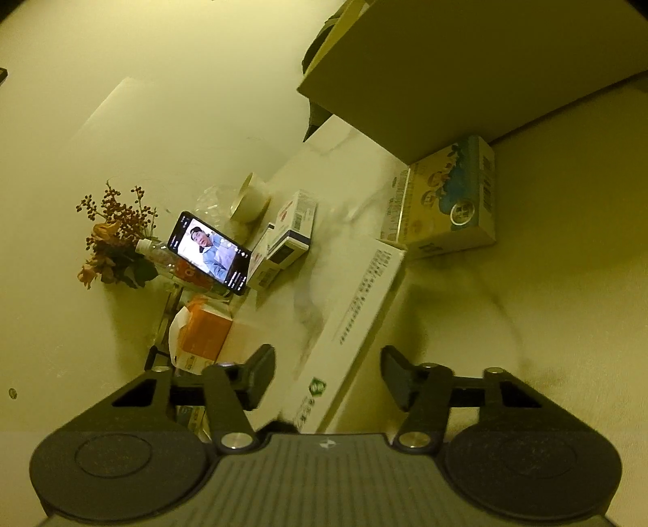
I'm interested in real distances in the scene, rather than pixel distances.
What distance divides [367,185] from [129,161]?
0.810 m

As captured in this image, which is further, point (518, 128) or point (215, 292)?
point (215, 292)

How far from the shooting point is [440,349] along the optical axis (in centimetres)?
15.4

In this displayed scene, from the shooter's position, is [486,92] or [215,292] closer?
[486,92]

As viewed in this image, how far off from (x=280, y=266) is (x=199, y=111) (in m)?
0.839

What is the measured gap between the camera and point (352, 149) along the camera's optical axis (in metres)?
0.367

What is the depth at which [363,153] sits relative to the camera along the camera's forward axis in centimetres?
33.4

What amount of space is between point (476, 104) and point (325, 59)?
9.2 cm

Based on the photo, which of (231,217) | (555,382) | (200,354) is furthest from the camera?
(231,217)

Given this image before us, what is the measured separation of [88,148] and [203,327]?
716mm

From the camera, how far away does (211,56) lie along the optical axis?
92.2 centimetres

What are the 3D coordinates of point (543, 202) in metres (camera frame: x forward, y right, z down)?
(0.125, 0.113, -0.041)

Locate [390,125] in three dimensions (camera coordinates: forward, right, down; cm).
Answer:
(17.5, 4.1, -10.0)

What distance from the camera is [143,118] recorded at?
755 millimetres

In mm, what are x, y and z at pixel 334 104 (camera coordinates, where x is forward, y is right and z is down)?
(169, 5, -111)

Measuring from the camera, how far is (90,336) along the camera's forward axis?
0.602 meters

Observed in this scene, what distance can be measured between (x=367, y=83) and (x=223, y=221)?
525mm

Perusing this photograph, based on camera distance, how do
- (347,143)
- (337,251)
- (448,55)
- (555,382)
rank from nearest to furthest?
(555,382)
(448,55)
(337,251)
(347,143)

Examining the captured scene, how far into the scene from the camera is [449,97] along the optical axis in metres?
0.143

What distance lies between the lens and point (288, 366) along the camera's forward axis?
291mm

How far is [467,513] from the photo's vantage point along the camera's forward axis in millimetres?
35

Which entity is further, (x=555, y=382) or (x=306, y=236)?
(x=306, y=236)

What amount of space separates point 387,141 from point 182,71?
3.684 ft
